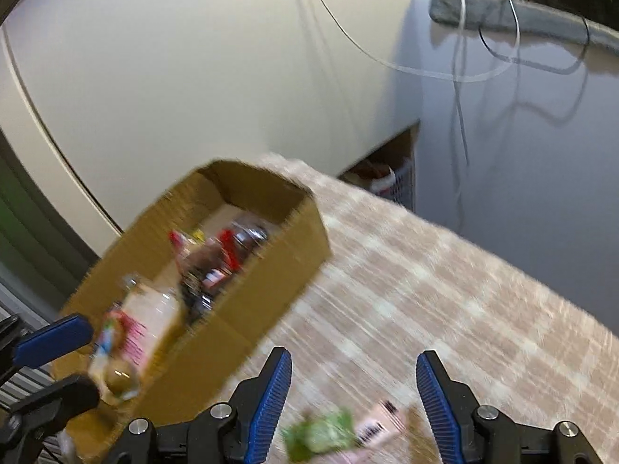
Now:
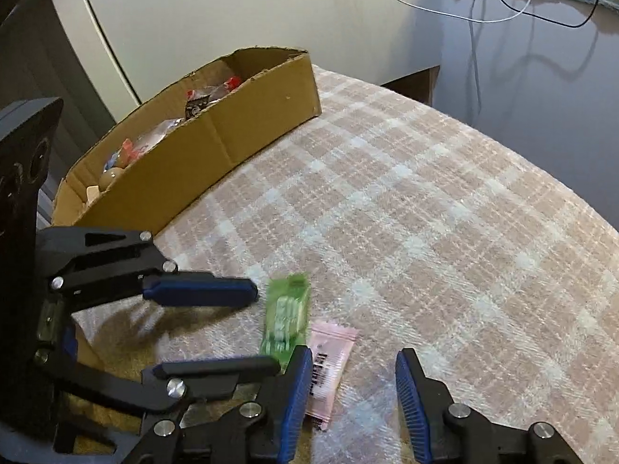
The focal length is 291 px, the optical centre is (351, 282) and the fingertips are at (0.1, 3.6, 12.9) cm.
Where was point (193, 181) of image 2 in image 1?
[214, 374]
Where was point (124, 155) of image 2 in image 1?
[121, 331]
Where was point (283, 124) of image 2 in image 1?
[296, 286]
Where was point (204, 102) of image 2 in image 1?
[203, 277]
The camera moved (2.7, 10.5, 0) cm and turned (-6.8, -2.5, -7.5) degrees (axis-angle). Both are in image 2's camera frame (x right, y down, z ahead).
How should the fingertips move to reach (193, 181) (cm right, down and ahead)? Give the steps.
Same point in image 1: (214, 374)
Lens distortion: too large to triangulate
Depth by eye ≈ 18.5 cm
Right of the camera ≈ -11.8 cm
Down from the camera ≈ -7.6 cm
From the fingertips = (right, down, depth) - fingertips = (-11.8, -7.6, 18.5) - (0.1, 3.6, 12.9) = (-11.9, -11.2, 5.6) cm
Would closing now pinch that exact spot? no
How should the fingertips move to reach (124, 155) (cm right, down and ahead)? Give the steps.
Same point in image 1: (121, 331)
Lens distortion: too large to triangulate
Depth by eye ≈ 17.6 cm
Right of the camera ≈ -19.7 cm
Down from the camera ≈ -11.1 cm
From the fingertips = (right, down, depth) - fingertips = (-19.7, -11.1, 17.6) - (0.1, 3.6, 12.9) = (-19.8, -14.7, 4.7) cm
Would closing now pinch that exact spot? no
